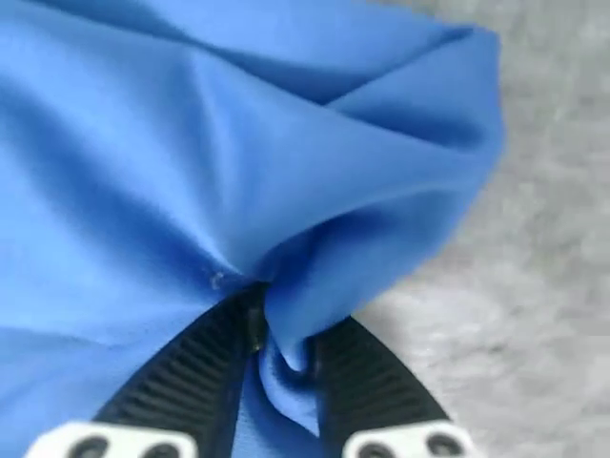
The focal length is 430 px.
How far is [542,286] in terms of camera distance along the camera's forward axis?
0.11m

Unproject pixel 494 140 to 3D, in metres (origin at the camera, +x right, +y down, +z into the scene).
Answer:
(0.037, -0.018, 0.088)

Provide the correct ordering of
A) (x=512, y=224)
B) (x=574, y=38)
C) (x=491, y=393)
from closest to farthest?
(x=574, y=38) → (x=512, y=224) → (x=491, y=393)

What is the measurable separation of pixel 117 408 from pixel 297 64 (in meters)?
0.08

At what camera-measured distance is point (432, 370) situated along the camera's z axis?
135 millimetres

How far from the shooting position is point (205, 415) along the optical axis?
8.3cm

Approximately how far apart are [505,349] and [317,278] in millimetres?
63

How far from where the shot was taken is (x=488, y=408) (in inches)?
5.82

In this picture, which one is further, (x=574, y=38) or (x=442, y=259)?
(x=442, y=259)

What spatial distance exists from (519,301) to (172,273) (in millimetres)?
95

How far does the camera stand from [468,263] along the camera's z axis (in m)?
0.11

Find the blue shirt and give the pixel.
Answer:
(239, 172)

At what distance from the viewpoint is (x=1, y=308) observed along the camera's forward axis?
0.12m

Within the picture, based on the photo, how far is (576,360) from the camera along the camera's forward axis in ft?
0.43

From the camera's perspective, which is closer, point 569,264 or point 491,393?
point 569,264

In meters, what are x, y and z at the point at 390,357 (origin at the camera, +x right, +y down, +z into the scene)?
(0.017, 0.029, 0.099)

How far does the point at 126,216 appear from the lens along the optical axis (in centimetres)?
11.2
